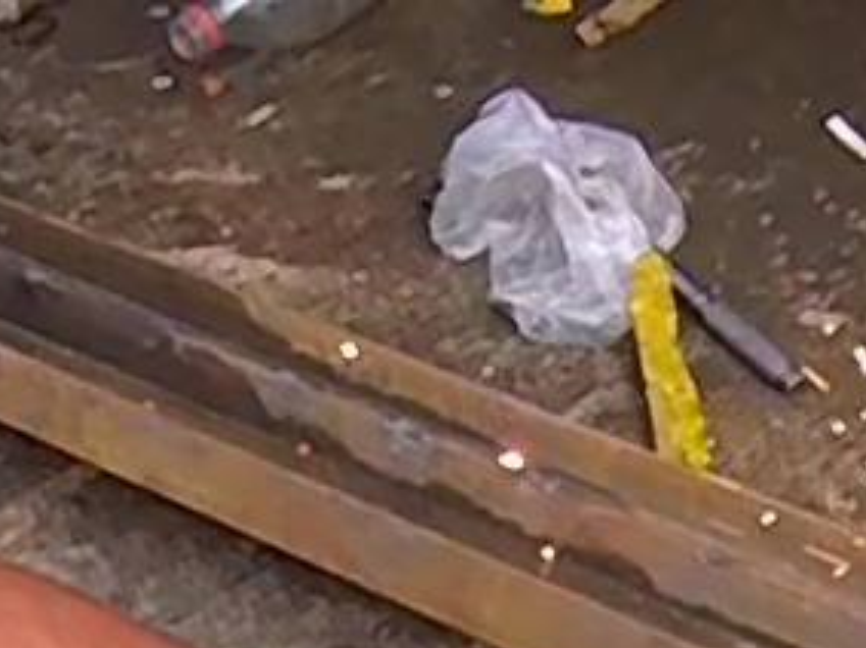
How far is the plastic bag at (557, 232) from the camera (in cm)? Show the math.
Edge pixels: (466, 125), (672, 249)
Physical size ≈ 13.1 cm
Size in pixels = √((672 - 466)² + (249 - 125)²) = 240 px
Focal length ≈ 1720 px
Depth = focal length · physical size / size in pixels = 1720 · 13.1 / 240 = 93.9 cm
